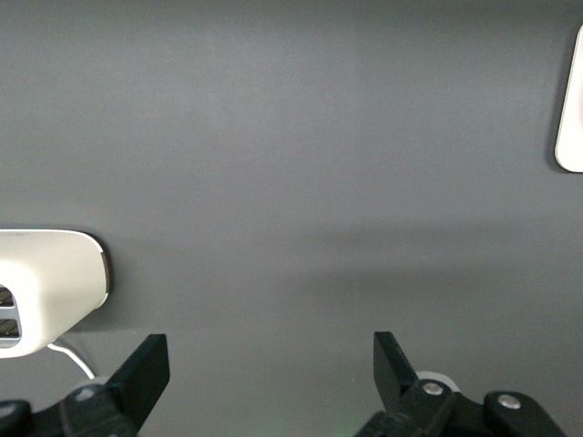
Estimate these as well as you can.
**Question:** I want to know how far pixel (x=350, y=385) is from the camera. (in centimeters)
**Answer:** 61.9 centimetres, roughly.

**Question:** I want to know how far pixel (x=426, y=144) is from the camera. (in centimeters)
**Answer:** 52.7 centimetres, roughly.

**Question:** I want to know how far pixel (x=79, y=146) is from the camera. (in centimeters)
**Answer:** 53.6 centimetres, roughly.

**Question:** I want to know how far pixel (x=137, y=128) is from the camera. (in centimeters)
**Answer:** 52.9 centimetres, roughly.

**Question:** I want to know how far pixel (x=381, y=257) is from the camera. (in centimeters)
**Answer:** 56.7 centimetres, roughly.

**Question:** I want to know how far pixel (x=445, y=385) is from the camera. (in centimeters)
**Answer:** 10.9 centimetres, roughly.

